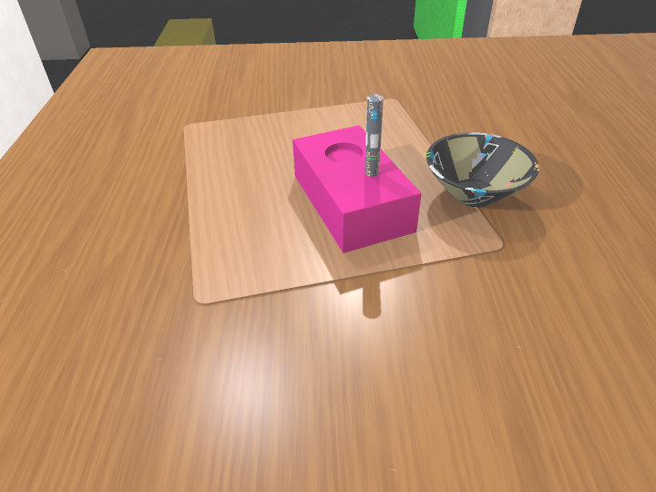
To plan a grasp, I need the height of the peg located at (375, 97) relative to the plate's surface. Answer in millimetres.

64

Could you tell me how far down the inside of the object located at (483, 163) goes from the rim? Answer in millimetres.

31

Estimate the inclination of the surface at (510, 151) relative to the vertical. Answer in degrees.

33

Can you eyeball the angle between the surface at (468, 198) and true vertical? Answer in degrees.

39

